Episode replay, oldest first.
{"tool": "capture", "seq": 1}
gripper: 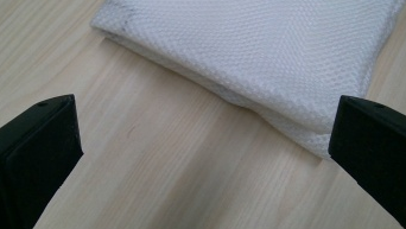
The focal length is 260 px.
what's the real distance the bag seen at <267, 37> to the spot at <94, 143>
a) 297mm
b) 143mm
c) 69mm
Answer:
b
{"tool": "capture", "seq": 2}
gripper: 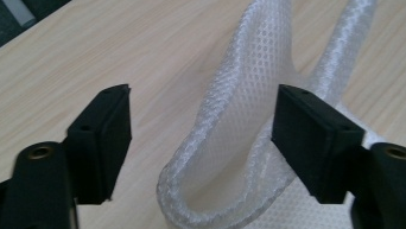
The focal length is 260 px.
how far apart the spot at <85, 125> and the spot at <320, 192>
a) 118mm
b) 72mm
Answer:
b
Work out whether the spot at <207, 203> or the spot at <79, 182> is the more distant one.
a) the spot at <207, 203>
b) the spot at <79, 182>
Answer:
a
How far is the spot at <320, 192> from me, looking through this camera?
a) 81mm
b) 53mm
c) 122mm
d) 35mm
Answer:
a
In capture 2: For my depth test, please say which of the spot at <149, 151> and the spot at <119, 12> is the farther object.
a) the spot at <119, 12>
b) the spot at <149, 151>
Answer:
a
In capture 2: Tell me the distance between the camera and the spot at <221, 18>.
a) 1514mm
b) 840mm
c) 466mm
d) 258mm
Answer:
d
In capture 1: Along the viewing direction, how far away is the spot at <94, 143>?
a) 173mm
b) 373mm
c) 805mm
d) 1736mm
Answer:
a
